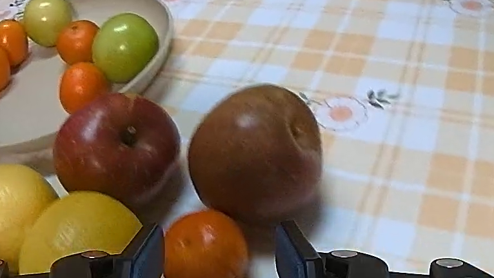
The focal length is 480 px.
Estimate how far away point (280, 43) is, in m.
0.351
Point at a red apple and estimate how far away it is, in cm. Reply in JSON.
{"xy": [117, 148], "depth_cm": 22.7}
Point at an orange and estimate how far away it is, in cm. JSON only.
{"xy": [207, 249], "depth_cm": 19.5}
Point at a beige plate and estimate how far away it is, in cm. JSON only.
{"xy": [24, 119], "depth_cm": 34.1}
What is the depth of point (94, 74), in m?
0.310
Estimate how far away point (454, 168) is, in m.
0.232
